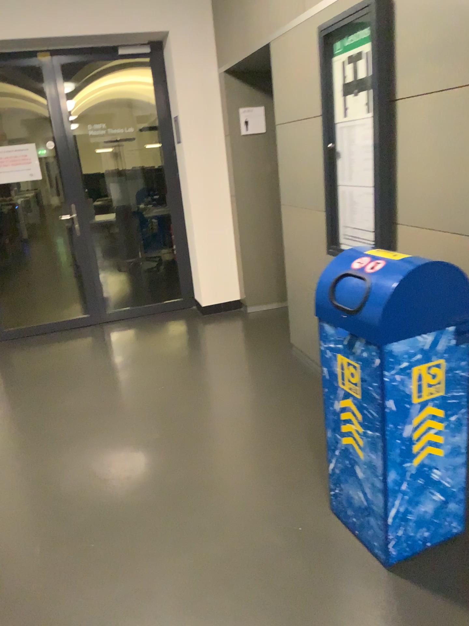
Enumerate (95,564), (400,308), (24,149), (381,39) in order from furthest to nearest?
1. (24,149)
2. (381,39)
3. (95,564)
4. (400,308)

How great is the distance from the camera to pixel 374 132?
7.70ft

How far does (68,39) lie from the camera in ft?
13.3

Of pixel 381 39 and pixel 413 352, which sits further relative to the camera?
pixel 381 39

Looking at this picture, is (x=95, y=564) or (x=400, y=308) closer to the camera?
(x=400, y=308)

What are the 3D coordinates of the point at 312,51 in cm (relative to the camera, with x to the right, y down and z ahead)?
(44, -142, 289)

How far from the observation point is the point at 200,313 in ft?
16.1

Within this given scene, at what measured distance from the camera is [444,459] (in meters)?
1.74

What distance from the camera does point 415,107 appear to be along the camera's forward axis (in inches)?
80.7

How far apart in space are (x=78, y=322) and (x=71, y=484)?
8.58 ft

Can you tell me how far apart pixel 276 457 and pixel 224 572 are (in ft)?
2.42

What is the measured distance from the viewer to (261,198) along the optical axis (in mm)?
4523

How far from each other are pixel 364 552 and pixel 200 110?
3754mm

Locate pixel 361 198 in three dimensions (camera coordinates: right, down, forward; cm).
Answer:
(64, -54, 258)

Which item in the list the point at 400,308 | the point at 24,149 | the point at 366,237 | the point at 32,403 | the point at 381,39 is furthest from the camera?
the point at 24,149

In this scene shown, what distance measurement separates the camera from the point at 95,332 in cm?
461

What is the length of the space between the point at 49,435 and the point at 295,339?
1.90 m

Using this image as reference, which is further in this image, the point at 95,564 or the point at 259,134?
the point at 259,134

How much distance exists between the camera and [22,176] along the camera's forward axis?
4.43 meters

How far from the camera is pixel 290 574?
6.02 feet

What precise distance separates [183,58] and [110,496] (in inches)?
139

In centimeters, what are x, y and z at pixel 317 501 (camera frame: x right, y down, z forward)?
(36, 83, 220)

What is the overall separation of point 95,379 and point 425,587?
2.53 meters
